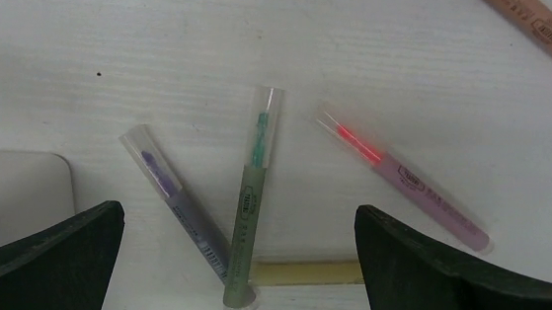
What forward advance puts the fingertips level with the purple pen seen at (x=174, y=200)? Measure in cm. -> 3 cm
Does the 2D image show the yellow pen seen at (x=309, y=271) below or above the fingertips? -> Below
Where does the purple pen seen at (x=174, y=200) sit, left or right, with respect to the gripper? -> Left
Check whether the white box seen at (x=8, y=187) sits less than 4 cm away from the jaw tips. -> No
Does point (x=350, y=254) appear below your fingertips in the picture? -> Yes
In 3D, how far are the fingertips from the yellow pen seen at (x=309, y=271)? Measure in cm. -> 8 cm
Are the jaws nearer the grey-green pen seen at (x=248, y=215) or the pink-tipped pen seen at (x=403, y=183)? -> The grey-green pen
